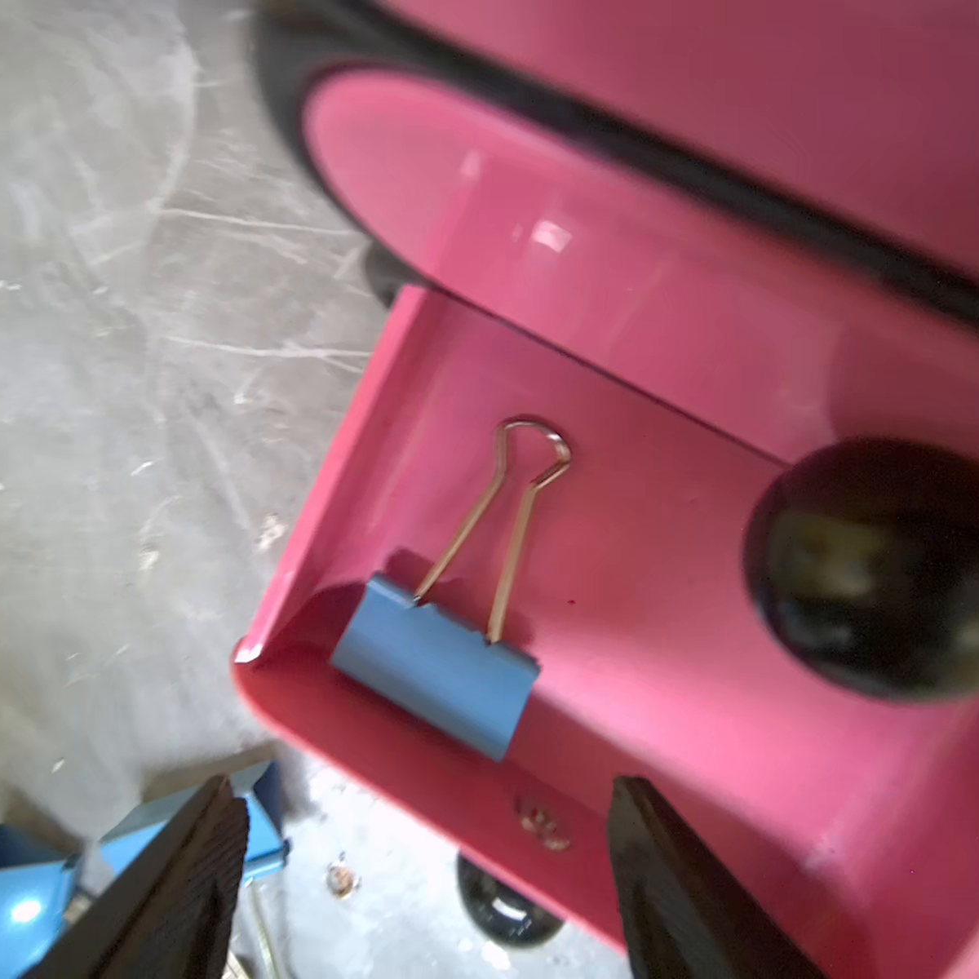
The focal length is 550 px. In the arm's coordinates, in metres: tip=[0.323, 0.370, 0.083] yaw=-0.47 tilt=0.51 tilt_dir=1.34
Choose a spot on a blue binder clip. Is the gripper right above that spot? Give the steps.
Blue binder clip: pixel (409, 650)
Going straight down, the gripper lands at: (444, 701)
Offset right in the image: about -0.010 m
Offset up in the image: about 0.012 m
Image right, in the arm's axes = (cos(yaw), sin(yaw)) = (cos(-0.47), sin(-0.47)) = (0.892, -0.453)
Image up, in the arm's axes = (-sin(yaw), cos(yaw)) = (0.453, 0.892)
Move = offset right * image right + offset up * image up = -0.010 * (0.892, -0.453) + 0.012 * (0.453, 0.892) = (-0.003, 0.015) m
New position = tip + move = (0.323, 0.370) + (-0.003, 0.015) = (0.320, 0.385) m
Distance to move = sqrt((-0.003)^2 + 0.015^2) = 0.015 m
Lined up (within 0.02 m)? 0.015 < 0.02, so yes
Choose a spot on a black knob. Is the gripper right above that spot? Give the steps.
Black knob: pixel (903, 573)
Going straight down, the gripper lands at: (444, 701)
Offset right in the image: about 0.057 m
Offset up in the image: about 0.041 m
Image right, in the arm's axes = (cos(yaw), sin(yaw)) = (cos(-0.47), sin(-0.47)) = (0.892, -0.453)
Image up, in the arm's axes = (-sin(yaw), cos(yaw)) = (0.453, 0.892)
Move = offset right * image right + offset up * image up = 0.057 * (0.892, -0.453) + 0.041 * (0.453, 0.892) = (0.069, 0.011) m
New position = tip + move = (0.323, 0.370) + (0.069, 0.011) = (0.392, 0.381) m
Distance to move = sqrt(0.069^2 + 0.011^2) = 0.070 m
Lined up (within 0.02 m)? 0.070 >= 0.02, so no
